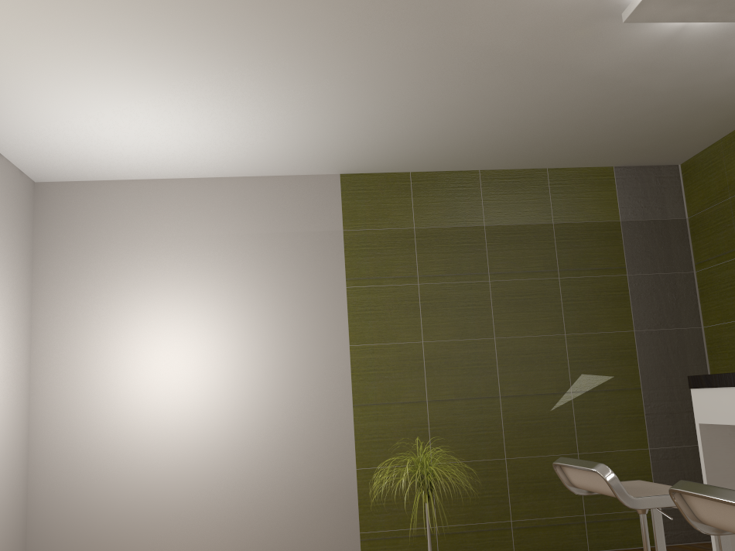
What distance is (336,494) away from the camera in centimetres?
460

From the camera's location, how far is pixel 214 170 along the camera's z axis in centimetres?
479

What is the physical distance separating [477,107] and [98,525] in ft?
11.6

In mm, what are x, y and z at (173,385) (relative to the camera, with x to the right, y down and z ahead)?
(-1312, 741, 4632)

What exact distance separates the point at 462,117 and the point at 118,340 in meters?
2.70

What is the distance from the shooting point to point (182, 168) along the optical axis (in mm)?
4704

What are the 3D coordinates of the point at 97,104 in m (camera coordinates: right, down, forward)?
(-1.44, -0.91, 3.67)

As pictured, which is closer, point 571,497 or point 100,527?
point 100,527

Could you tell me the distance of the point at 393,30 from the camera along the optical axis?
3119 millimetres

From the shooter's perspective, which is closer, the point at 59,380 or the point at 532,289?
the point at 59,380

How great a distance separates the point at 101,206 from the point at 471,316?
272 cm

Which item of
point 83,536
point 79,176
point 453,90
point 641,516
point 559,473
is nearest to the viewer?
point 641,516

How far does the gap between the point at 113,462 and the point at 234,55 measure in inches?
110

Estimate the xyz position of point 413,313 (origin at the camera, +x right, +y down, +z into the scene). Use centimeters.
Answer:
(33, 27, 488)

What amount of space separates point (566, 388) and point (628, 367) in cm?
49

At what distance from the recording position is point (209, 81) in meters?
3.49

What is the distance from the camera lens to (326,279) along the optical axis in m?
4.86

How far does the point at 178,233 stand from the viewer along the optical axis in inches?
190

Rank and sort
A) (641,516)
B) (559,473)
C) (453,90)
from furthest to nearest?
(453,90), (559,473), (641,516)

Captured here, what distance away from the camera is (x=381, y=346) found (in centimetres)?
481

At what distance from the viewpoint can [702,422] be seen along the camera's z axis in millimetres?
2785

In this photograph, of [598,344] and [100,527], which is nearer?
[100,527]

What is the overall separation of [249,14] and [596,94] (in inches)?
81.4
